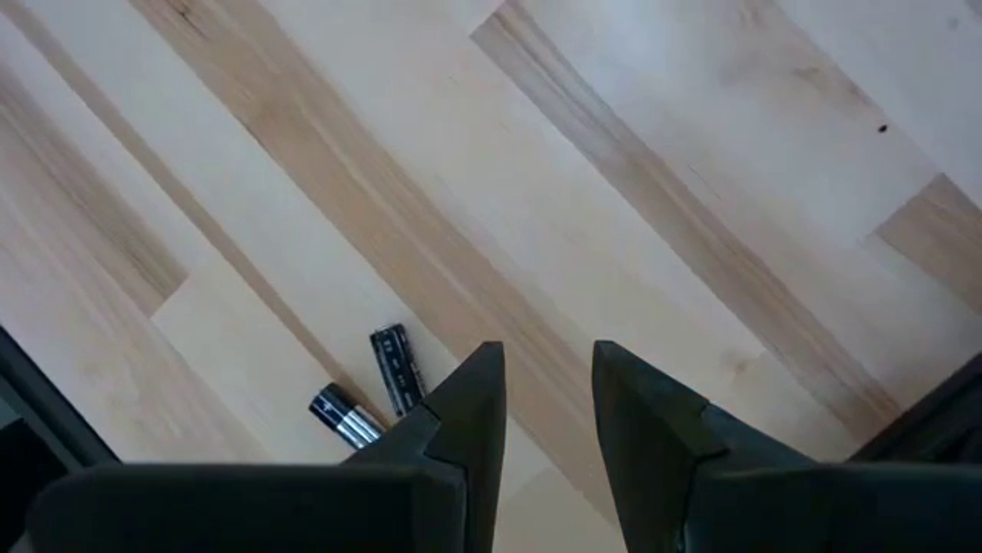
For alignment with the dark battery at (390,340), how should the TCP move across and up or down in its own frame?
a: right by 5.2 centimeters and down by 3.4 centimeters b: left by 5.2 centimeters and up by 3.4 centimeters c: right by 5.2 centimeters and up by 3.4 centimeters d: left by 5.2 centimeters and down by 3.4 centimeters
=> d
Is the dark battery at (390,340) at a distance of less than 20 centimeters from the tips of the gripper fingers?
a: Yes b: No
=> a
